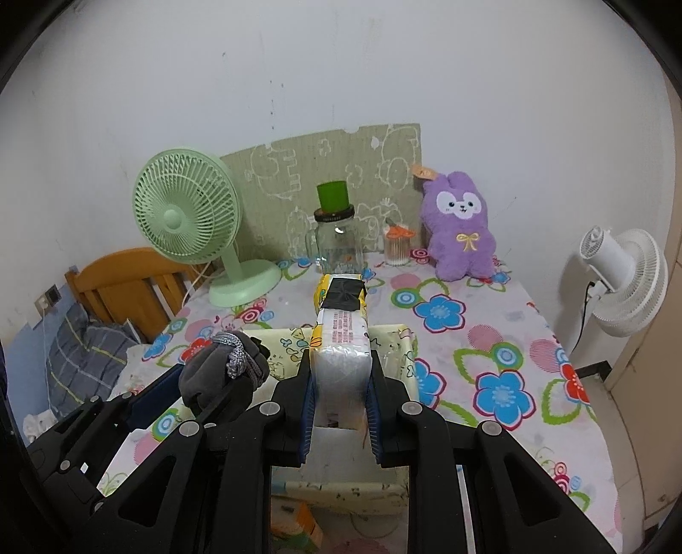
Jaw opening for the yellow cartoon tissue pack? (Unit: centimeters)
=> 2.2
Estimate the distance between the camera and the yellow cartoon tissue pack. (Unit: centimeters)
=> 9.6
